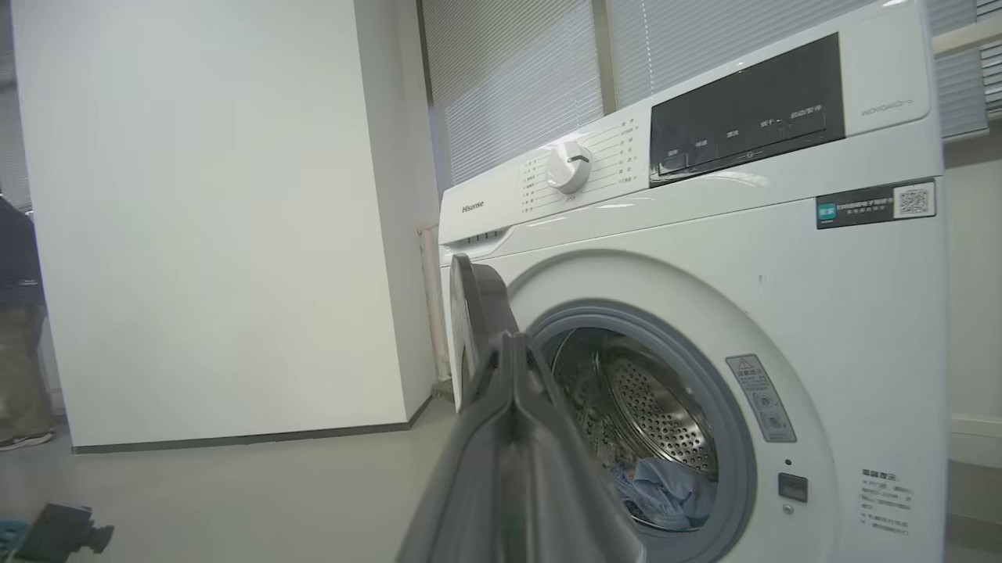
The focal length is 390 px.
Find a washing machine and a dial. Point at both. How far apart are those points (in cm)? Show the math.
Washing machine: at (708, 239), depth ≈ 31.1 cm
Dial: at (568, 163), depth ≈ 39.1 cm
Difference across the image ≈ 13.1 cm
Depth difference = 39.1 - 31.1 = 8.0 cm
Straight-line distance = √(difference across the image² + depth difference²) = √(13.1² + 8.0²) = 15.3 cm
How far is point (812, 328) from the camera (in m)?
0.280
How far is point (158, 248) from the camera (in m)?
1.522
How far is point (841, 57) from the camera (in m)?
0.248
